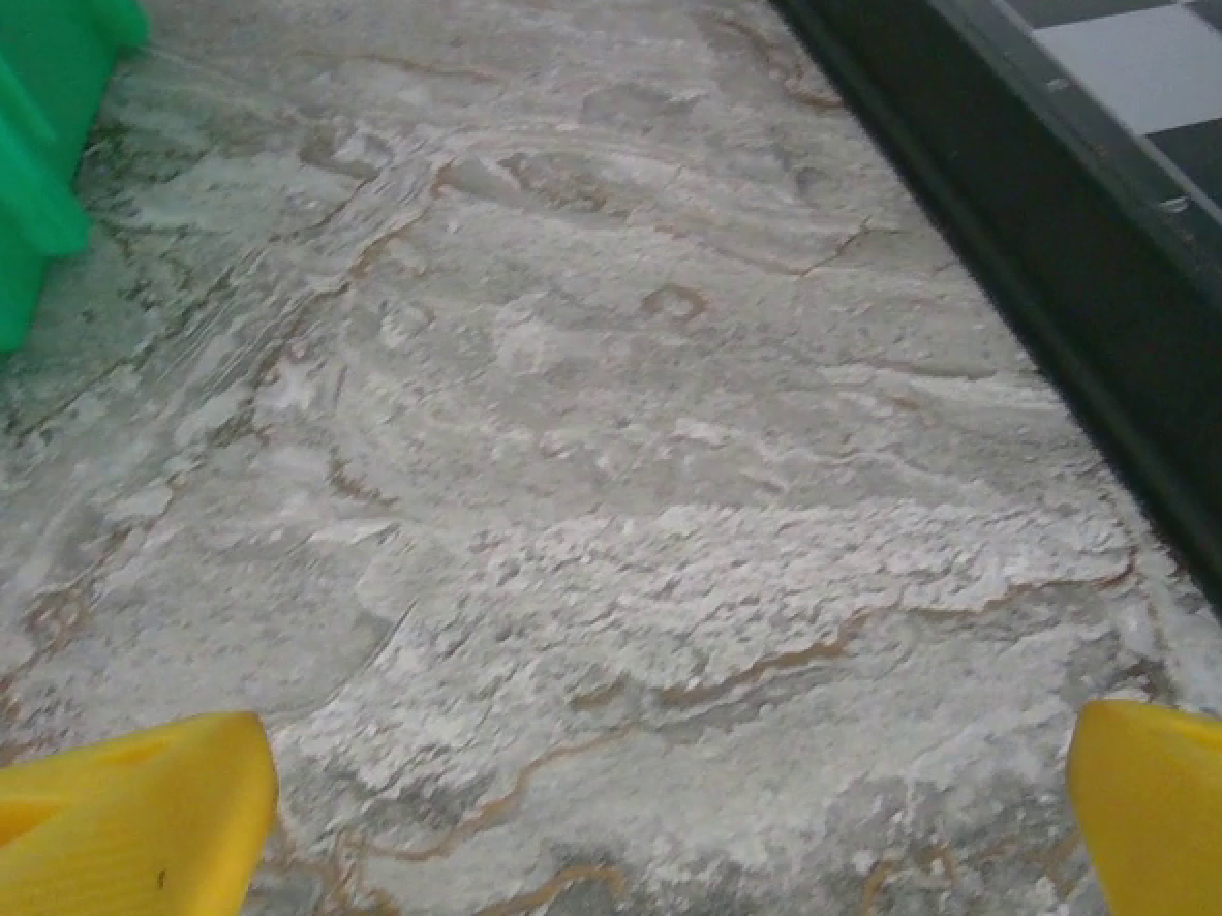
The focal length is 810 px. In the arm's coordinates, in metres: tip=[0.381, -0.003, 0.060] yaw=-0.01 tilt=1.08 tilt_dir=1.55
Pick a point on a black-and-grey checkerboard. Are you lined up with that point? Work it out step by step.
Black-and-grey checkerboard: pixel (1192, 42)
Where the gripper would land if lowered straight down: (669, 824)
Gap right in the picture ≈ 0.120 m
Gap up in the picture ≈ 0.149 m
Picture right, in the arm's axes = (cos(yaw), sin(yaw)) = (cos(-0.01), sin(-0.01)) = (1.000, -0.010)
Picture up, in the arm's axes = (-sin(yaw), cos(yaw)) = (0.010, 1.000)
Move = gap right × picture right + gap up × picture up = 0.120 × (1.000, -0.010) + 0.149 × (0.010, 1.000) = (0.121, 0.148) m
New position = tip + move = (0.381, -0.003) + (0.121, 0.148) = (0.502, 0.145) m
Distance to move = √(0.121² + 0.148²) = 0.191 m
Lined up (within 0.02 m)? 0.191 ≥ 0.02, so no
